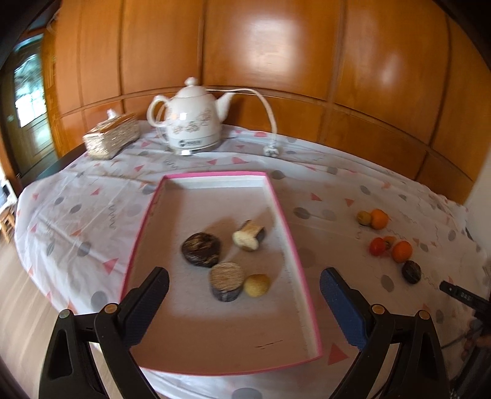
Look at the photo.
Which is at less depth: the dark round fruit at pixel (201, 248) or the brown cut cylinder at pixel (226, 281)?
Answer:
The closer one is the brown cut cylinder.
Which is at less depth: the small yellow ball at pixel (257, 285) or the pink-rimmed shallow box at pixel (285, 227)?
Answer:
The closer one is the small yellow ball.
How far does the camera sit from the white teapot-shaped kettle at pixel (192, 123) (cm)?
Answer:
That's 39.1 cm.
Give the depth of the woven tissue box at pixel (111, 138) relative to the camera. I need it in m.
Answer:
The depth is 0.418 m.
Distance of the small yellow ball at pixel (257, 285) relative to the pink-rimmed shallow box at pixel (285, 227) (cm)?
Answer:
The distance is about 8.5 cm.
